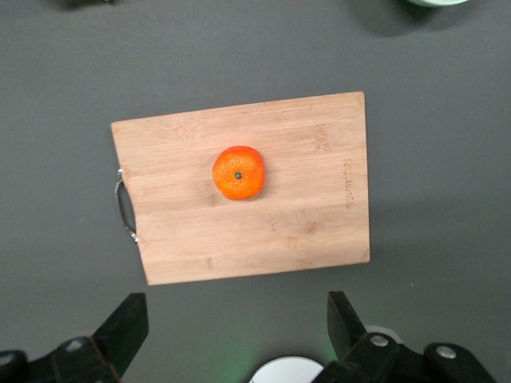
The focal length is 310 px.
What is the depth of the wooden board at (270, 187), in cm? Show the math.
True size ~ 32.6 cm
Endpoints: (131, 203), (366, 176)
Apparent size = sqrt((366 - 131)**2 + (203 - 176)**2) = 237 px
Depth = focal length * true size / apparent size = 310 * 32.6 / 237 = 42.6 cm
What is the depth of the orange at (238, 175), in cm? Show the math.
True size ~ 6.4 cm
Endpoints: (238, 146), (238, 199)
Apparent size = 199 - 146 = 53 px
Depth = focal length * true size / apparent size = 310 * 6.4 / 53 = 37.4 cm
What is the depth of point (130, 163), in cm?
41.5
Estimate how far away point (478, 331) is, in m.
0.494
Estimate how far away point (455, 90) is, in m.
0.405
